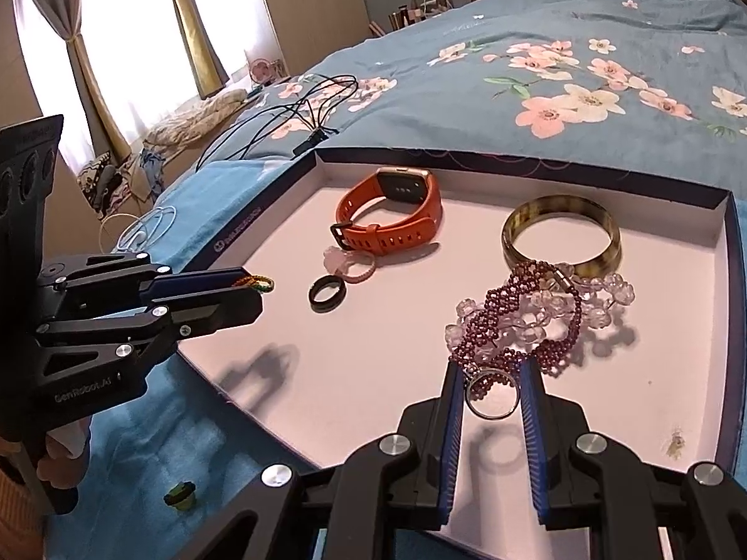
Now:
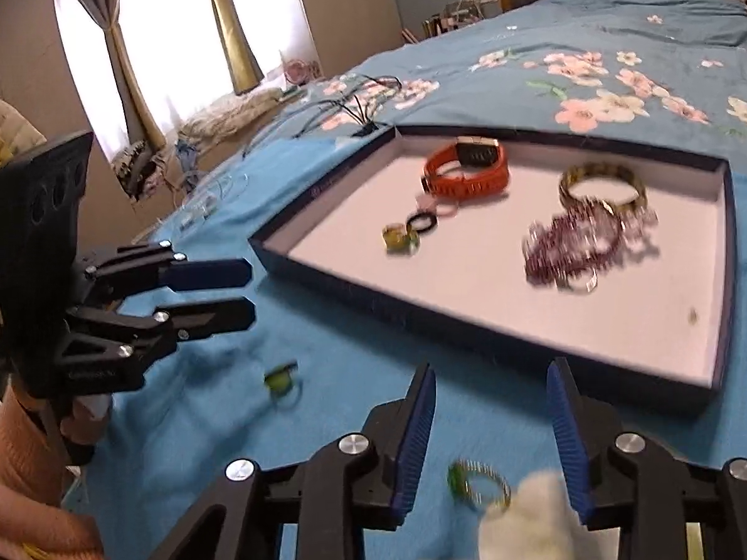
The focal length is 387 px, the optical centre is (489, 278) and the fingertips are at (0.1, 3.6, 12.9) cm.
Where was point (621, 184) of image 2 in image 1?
[588, 225]
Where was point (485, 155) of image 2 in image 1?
[412, 189]
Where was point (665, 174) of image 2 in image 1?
[647, 209]
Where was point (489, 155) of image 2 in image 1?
[417, 189]
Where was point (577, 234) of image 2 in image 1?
[522, 314]
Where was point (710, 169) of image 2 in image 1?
[709, 206]
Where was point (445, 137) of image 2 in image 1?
[370, 164]
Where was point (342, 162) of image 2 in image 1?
[253, 200]
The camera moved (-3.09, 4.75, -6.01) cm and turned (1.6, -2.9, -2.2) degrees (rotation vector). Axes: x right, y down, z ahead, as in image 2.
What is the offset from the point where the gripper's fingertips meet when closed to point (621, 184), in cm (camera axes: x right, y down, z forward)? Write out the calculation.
Same point in image 1: (588, 225)
Lens distortion: too large to triangulate
Depth ≈ 26.8 cm
Right of the camera ≈ 9.8 cm
Down from the camera ≈ -7.0 cm
Offset = (right, down, depth) − fingertips = (9.8, -7.0, 26.8) − (0.1, 3.6, 12.9) = (9.7, -10.6, 13.9) cm
Between the fingers? no
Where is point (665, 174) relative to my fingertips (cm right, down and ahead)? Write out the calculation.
Same point in image 1: (647, 209)
Lens distortion: too large to triangulate
Depth ≈ 25.2 cm
Right of the camera ≈ 12.8 cm
Down from the camera ≈ -7.5 cm
Offset = (right, down, depth) − fingertips = (12.8, -7.5, 25.2) − (0.1, 3.6, 12.9) = (12.7, -11.1, 12.3) cm
Between the fingers? no
